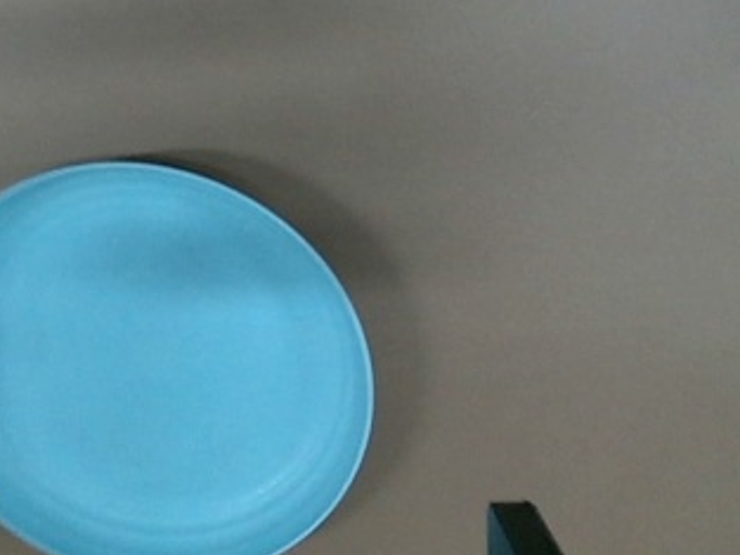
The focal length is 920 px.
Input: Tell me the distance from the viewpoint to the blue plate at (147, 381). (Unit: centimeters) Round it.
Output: Around 41 cm.
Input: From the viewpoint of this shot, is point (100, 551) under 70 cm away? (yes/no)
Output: Yes.
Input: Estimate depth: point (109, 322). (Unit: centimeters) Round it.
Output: Around 40 cm.
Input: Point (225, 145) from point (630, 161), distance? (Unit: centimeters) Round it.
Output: Around 16 cm.
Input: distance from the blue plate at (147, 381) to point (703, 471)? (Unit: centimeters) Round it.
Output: Around 25 cm.
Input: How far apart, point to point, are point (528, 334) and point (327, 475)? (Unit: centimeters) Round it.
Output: Around 11 cm.
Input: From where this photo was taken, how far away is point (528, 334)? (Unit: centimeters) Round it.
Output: Around 40 cm.
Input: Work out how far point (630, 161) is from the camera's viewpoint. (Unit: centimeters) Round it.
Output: Around 37 cm.
